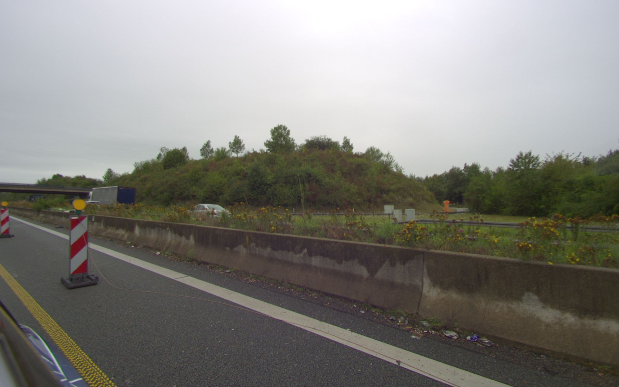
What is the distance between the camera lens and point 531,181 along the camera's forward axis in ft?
114

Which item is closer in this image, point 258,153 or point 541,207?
point 541,207

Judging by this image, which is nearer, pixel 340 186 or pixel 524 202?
pixel 524 202

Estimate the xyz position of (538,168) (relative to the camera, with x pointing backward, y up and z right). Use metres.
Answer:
(-35.98, 2.58, 26.12)

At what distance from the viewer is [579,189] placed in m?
30.4

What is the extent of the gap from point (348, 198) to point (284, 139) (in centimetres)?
2538

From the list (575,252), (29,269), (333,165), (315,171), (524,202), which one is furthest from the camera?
(333,165)

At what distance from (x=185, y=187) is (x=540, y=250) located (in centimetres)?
6827

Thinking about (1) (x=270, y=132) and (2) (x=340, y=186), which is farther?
(1) (x=270, y=132)

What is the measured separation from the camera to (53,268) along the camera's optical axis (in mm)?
7125

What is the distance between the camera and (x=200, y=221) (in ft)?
32.3

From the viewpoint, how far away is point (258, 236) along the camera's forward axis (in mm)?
6189

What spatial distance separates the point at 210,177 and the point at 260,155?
57.0 ft

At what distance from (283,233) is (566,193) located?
1493 inches

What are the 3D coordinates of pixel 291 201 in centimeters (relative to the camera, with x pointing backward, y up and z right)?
(-5576, -152, -233)

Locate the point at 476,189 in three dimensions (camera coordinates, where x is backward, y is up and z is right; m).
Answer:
(-44.64, 0.40, 23.76)

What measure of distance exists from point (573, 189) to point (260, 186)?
43639 millimetres

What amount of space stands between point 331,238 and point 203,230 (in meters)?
3.48

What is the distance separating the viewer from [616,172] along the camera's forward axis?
30090 mm

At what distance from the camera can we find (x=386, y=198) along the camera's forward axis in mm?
62747

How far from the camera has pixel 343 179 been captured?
208ft

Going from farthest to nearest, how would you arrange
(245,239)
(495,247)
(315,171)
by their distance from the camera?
(315,171) > (245,239) > (495,247)

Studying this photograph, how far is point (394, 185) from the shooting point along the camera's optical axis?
6804 centimetres
